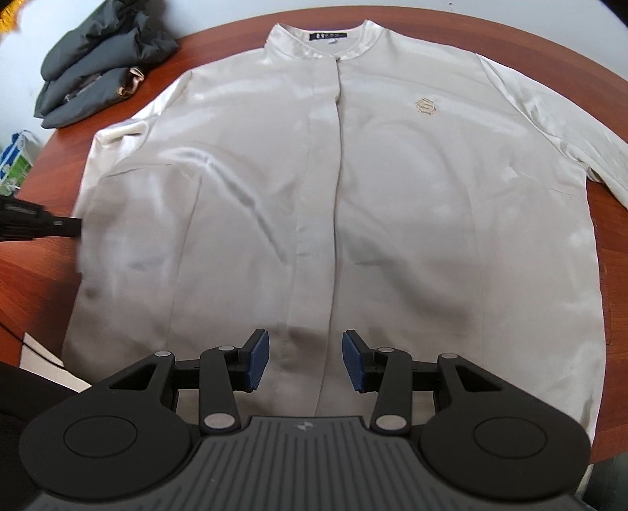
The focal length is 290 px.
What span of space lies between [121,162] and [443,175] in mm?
354

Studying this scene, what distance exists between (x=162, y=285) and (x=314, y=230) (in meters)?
0.139

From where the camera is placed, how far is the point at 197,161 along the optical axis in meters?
0.272

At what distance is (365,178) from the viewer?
0.741ft

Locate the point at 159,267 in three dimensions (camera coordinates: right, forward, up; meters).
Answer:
(-0.128, 0.238, -0.007)

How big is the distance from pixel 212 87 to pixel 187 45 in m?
0.317

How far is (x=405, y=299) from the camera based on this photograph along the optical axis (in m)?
0.185

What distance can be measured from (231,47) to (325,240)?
447mm

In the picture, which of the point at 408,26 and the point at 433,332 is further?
the point at 408,26

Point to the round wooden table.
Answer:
[31, 275]

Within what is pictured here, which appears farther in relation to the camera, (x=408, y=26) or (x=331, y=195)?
(x=408, y=26)

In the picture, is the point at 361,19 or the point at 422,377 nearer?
the point at 422,377

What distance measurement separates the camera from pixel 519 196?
0.193 m

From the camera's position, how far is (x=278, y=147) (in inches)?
10.25

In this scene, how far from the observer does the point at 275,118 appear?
0.921ft

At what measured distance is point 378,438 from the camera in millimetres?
49

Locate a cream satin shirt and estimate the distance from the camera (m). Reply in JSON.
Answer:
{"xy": [392, 196], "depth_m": 0.216}

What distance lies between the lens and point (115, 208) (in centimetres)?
26.5

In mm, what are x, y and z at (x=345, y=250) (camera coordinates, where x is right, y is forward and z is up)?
(30, 205, 6)
